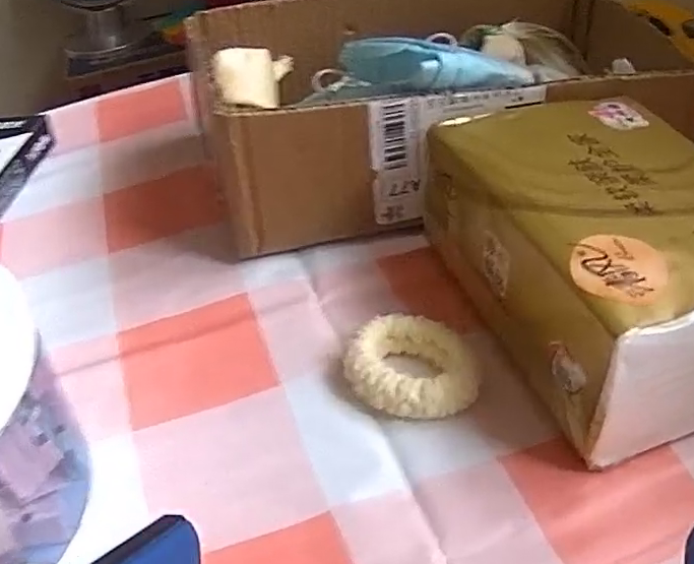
How far off is the point at (263, 66) from whoever took this picture? A rough figure will do.
=> Roughly 36 centimeters
From this vantage point, how far off is the point at (62, 559)? A rough figure will do.
=> Roughly 21 centimeters
Tell which is farther away: the gold tissue pack at pixel (613, 262) or the cream scrunchie at pixel (412, 366).
=> The cream scrunchie
Is the point at (361, 535) nearer to the point the photo was taken from than the point at (118, 411)? Write 1 for yes and 0 for no.
=> 1
What's the camera depth reading for the point at (398, 176)? A rough figure will do.
=> Roughly 31 centimeters
